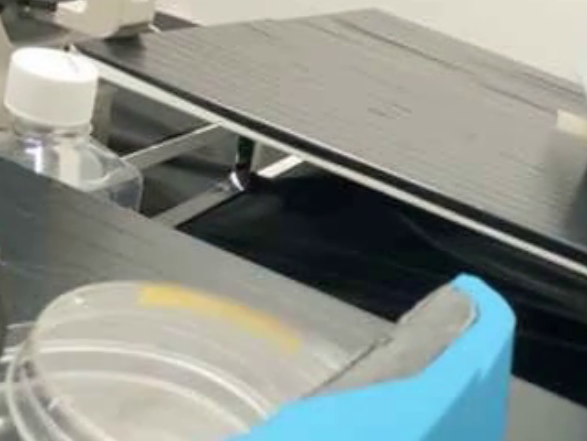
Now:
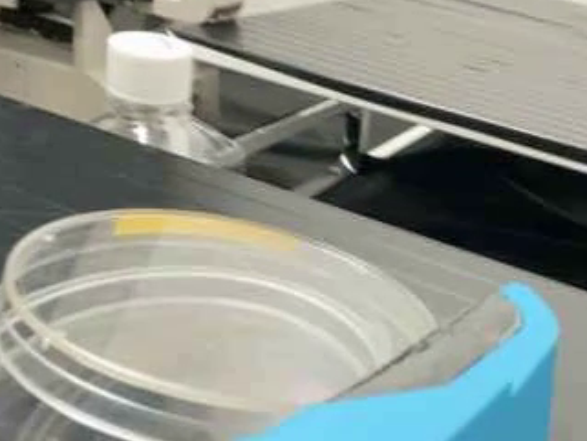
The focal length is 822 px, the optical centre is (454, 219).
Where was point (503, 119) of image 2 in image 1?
[410, 174]
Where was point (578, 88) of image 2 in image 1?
[476, 143]
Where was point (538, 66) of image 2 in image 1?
[439, 115]
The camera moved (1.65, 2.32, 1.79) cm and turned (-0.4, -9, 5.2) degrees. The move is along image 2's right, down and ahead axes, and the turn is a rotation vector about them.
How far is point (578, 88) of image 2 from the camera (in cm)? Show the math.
Match in image 1: (476, 143)
Lens distortion: small
With the camera's turn undone = (476, 143) rotated by (0.4, 9, -5.2) degrees = (599, 128)
Parallax in y = 128 - 88 = 40 px
Pixels from centre = 128 - 219 = -91 px
Depth = (focal length * move down - pixels from centre * move ahead) / parallax = (822 * 2.32 - (-91) * 1.79) / 40 = (1907.04 - (-162.89)) / 40 = 2069.93 / 40 = 51.7 cm
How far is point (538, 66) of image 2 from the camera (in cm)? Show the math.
Match in image 1: (439, 115)
Lens distortion: small
With the camera's turn undone = (439, 115) rotated by (0.4, 9, -5.2) degrees = (559, 104)
Parallax in y = 104 - 66 = 38 px
Pixels from centre = 104 - 219 = -115 px
Depth = (focal length * move down - pixels from centre * move ahead) / parallax = (822 * 2.32 - (-115) * 1.79) / 38 = (1907.04 - (-205.85)) / 38 = 2112.89 / 38 = 55.6 cm
